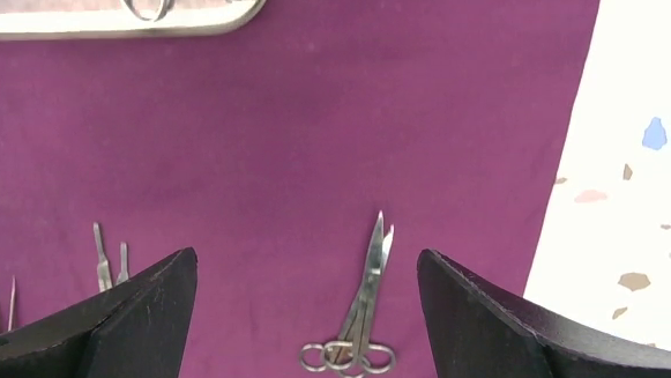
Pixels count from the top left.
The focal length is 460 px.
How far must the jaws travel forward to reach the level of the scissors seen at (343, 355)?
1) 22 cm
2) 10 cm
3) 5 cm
3) 5 cm
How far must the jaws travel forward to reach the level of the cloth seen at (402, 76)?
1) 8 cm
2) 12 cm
2) 12 cm
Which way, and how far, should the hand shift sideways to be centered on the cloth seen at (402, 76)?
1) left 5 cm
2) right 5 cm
2) right 5 cm
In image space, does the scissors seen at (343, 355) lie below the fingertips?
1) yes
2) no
1) yes
